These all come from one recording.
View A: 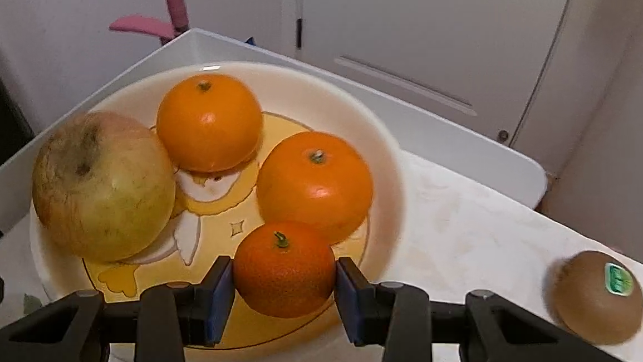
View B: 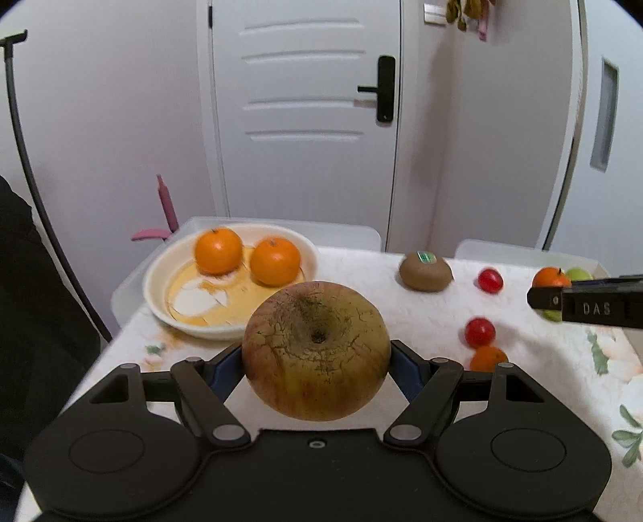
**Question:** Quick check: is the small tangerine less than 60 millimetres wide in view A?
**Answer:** Yes

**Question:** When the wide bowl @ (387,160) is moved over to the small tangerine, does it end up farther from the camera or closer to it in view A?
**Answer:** Closer

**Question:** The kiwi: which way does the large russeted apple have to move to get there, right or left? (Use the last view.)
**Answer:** Right

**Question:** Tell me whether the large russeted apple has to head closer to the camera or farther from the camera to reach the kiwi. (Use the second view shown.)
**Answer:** Farther

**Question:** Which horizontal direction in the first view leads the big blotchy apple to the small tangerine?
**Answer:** Right

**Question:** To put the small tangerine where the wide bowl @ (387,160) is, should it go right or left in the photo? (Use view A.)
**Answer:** Right

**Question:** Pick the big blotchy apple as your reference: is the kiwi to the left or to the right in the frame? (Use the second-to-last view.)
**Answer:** Right

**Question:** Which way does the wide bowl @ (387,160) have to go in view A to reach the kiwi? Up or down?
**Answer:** Down

